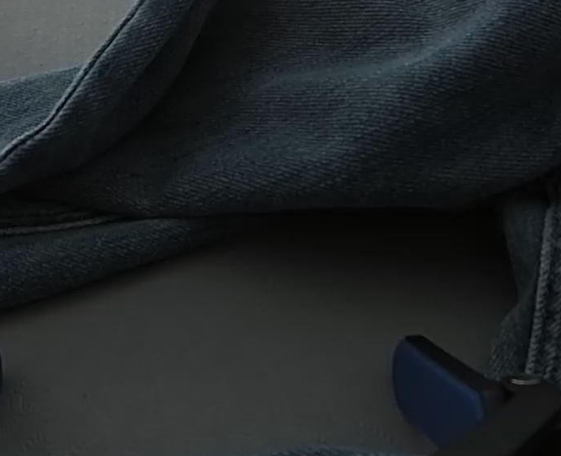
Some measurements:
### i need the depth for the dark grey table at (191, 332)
16.0 centimetres

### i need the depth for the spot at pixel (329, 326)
16.5 centimetres

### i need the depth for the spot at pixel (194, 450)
13.3 centimetres

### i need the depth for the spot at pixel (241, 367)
15.3 centimetres

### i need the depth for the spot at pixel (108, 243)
16.6 centimetres

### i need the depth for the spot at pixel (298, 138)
15.1 centimetres

